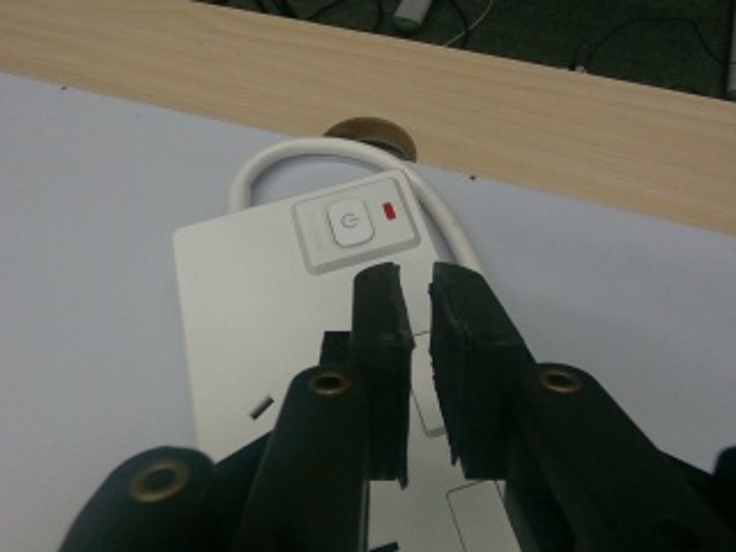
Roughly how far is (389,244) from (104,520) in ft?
0.399

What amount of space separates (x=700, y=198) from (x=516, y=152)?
0.083 metres

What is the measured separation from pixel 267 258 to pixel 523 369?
109 millimetres

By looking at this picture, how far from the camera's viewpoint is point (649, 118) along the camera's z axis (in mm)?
242

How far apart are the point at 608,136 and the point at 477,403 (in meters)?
0.209

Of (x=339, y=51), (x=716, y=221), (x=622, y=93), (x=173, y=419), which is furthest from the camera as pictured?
(x=339, y=51)

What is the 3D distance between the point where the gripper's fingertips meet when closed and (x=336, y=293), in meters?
0.049

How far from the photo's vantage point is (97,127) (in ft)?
0.753

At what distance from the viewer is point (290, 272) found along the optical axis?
162mm

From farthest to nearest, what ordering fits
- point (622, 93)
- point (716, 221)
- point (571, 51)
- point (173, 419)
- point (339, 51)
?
point (571, 51) > point (339, 51) > point (622, 93) > point (716, 221) > point (173, 419)

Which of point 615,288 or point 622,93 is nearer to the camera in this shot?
point 615,288

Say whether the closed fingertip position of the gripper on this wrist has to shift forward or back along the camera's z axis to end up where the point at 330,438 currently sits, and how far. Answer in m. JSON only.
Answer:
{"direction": "back", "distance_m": 0.051}

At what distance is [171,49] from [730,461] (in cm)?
31.3

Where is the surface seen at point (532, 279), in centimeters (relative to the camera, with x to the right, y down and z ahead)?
(6.0, 0.1, 18.4)

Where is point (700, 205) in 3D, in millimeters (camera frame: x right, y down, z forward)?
(147, -31, 219)

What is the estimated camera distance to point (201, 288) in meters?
0.163

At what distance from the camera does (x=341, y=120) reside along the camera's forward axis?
0.254 metres

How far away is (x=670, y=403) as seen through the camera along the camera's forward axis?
0.162m

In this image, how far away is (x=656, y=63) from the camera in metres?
1.060

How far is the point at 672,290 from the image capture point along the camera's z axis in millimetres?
179

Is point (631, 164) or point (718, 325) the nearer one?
point (718, 325)

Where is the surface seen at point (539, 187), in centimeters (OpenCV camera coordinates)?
(7.9, -4.1, 22.9)

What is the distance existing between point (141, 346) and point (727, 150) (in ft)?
0.882

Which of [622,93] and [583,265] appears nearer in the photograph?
[583,265]

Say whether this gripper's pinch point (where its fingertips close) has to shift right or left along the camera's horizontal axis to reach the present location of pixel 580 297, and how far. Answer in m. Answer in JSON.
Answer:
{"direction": "right", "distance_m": 0.067}

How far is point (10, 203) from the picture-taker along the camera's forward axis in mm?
213

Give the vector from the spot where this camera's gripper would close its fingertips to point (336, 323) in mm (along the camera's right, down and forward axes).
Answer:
(-19, 8, 41)
